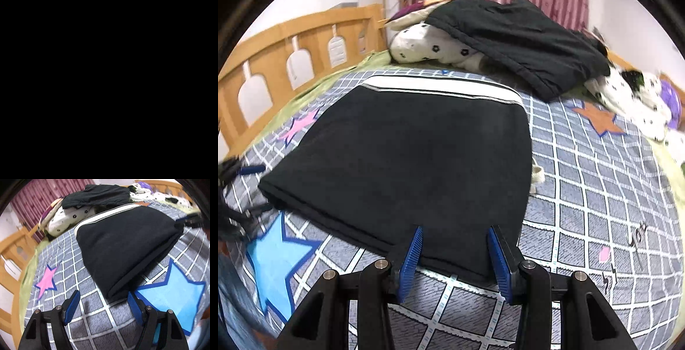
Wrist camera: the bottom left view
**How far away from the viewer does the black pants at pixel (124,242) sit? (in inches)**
5.6 in.

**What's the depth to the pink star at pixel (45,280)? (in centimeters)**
24.1 cm.

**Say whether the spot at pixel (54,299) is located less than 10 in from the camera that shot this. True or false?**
True.

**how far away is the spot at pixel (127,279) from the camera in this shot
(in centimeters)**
10.6 cm.

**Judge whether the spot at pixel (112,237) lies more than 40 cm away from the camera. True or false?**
False.

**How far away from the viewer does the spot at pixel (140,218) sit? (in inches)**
7.1 in.

